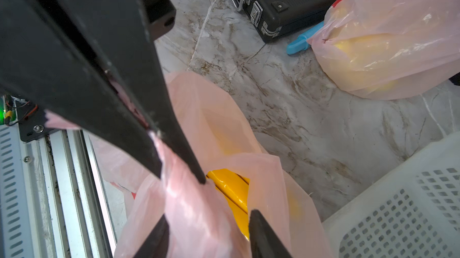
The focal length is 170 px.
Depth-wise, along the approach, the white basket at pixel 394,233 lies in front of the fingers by 0.11 m.
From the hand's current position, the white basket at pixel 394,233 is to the right.
